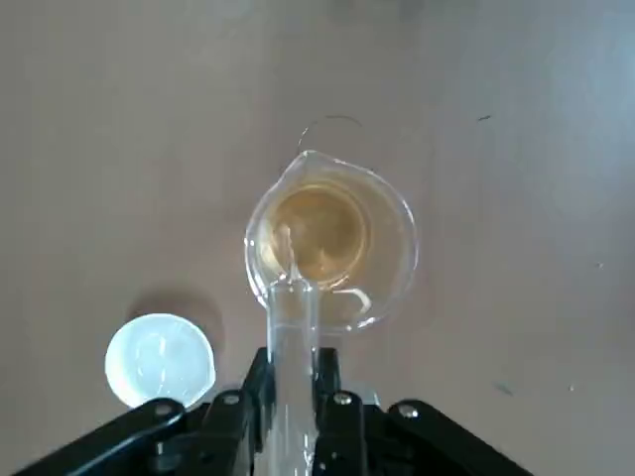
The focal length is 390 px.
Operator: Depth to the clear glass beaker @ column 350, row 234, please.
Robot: 25.6 cm
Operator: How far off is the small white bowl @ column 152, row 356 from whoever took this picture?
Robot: 24.5 cm
